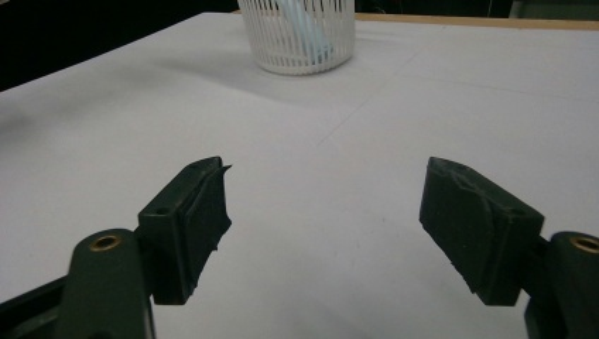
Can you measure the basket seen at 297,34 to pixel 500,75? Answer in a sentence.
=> It's about 7.5 in.
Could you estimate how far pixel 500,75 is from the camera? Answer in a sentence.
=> It's roughly 10.8 in from the lens.
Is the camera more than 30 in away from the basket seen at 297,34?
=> no
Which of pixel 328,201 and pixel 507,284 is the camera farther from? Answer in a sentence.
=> I'd go with pixel 328,201.
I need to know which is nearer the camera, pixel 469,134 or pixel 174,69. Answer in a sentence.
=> The closer one is pixel 469,134.
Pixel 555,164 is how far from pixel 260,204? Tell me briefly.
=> approx 7.2 in
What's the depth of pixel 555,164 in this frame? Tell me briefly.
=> Around 7.3 in.
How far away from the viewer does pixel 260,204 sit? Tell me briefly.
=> About 7.8 in from the camera.
